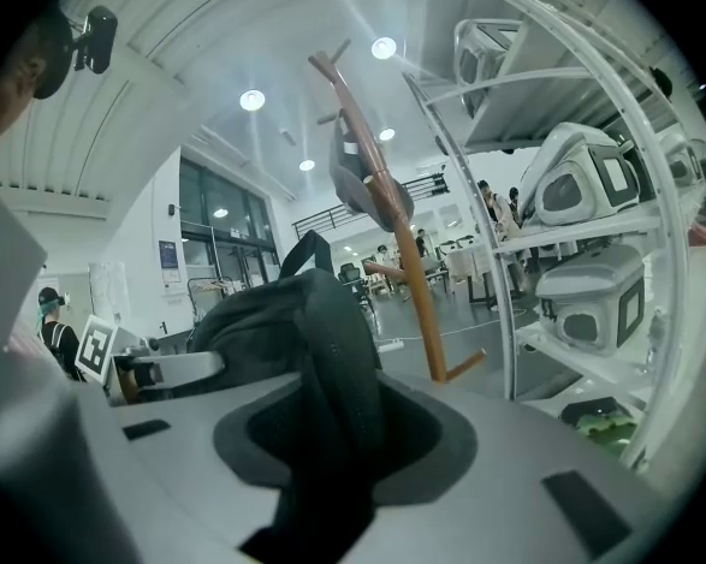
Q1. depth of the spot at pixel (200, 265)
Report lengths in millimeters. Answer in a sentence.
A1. The camera sees the spot at pixel (200, 265) at a depth of 2290 millimeters.

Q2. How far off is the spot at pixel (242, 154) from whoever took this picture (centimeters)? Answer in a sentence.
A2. The spot at pixel (242, 154) appears at a camera distance of 273.7 centimeters.

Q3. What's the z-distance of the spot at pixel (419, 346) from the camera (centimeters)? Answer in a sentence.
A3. The depth of the spot at pixel (419, 346) is 139.6 centimeters.

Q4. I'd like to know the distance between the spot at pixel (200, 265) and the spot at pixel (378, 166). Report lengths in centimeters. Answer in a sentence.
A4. The segment joining the spot at pixel (200, 265) and the spot at pixel (378, 166) has a length of 310.4 centimeters.

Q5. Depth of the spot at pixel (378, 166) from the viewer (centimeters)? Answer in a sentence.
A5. The distance between the lens and the spot at pixel (378, 166) is 29.4 centimeters.

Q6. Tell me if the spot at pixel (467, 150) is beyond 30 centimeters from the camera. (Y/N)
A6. Y.

